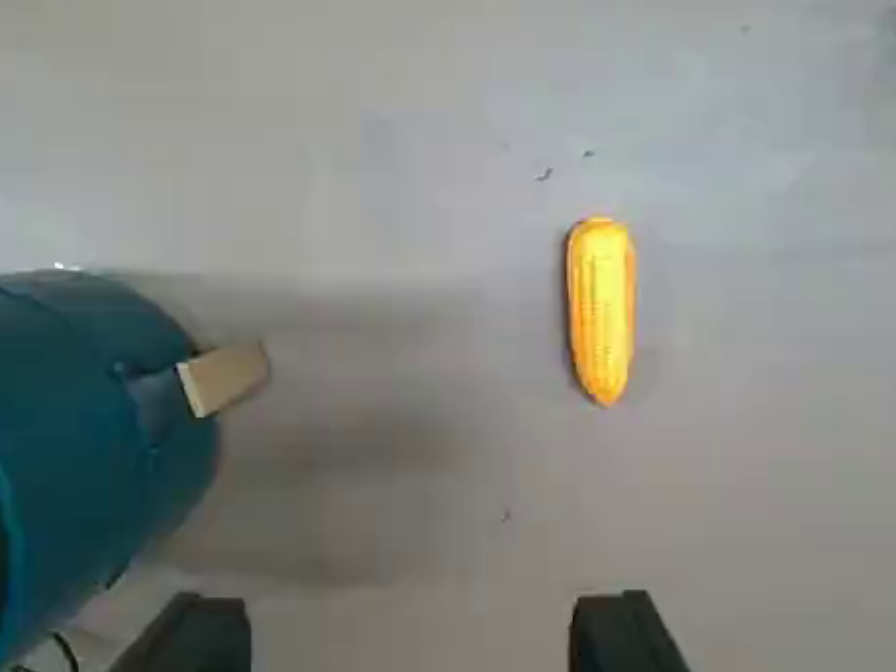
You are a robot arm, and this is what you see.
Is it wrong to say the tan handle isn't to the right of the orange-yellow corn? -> no
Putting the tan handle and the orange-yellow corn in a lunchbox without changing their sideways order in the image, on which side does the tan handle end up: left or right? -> left
